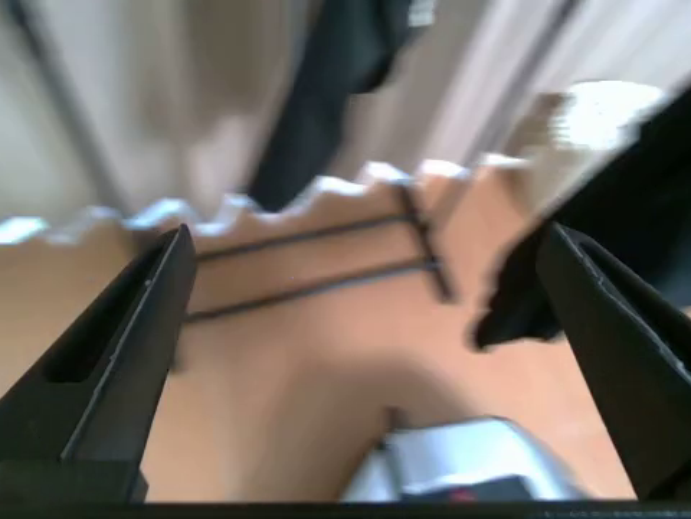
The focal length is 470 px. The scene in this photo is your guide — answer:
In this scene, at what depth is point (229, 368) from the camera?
1.186 m

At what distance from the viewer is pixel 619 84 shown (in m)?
1.374

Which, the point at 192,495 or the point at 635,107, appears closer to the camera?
the point at 192,495

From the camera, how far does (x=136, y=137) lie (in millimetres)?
1027

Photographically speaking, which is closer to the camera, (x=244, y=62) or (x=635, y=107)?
(x=244, y=62)

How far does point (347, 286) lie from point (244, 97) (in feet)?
1.894

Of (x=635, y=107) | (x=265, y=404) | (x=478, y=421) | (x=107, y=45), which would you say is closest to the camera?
(x=107, y=45)

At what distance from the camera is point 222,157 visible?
3.733 ft

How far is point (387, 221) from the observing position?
143.1 cm

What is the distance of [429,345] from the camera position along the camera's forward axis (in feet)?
4.217

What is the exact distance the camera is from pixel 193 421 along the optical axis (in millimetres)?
1118

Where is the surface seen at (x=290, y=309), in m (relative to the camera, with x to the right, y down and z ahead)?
(-0.151, 0.134, 1.275)

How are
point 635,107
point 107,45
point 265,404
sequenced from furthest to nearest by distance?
point 635,107, point 265,404, point 107,45

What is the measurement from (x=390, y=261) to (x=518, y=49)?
63.2 cm

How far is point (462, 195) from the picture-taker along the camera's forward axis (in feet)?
5.008

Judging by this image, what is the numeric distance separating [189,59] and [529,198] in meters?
1.105

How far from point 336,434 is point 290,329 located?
0.953ft

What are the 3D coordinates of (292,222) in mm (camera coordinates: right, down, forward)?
(-157, -109, 1393)

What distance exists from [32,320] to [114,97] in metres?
0.638

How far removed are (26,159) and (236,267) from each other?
550 mm

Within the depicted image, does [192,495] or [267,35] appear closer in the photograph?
[267,35]

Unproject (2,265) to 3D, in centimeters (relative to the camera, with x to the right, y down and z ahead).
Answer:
(-91.3, 1.7, 122.4)

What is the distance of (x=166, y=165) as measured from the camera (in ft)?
3.706
